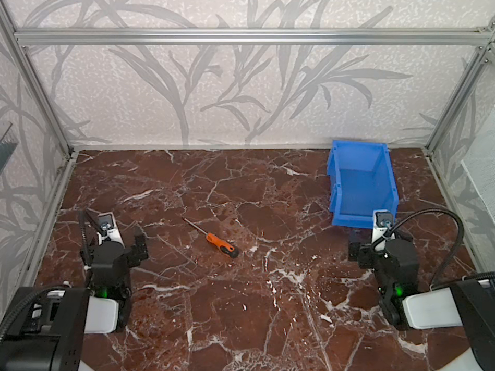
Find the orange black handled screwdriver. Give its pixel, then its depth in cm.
(223, 246), 97.9 cm
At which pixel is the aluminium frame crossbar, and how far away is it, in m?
(478, 37), 0.960 m
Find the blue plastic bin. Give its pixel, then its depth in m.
(361, 180), 1.148 m
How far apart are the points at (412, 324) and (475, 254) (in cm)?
51.4
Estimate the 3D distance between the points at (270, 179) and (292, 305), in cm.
39.0
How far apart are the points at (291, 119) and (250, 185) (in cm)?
25.4
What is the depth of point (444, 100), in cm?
114.9
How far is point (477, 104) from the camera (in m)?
1.068
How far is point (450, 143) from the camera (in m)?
1.196
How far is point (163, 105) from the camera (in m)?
1.150
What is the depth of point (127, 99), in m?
1.133
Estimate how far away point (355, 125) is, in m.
1.226
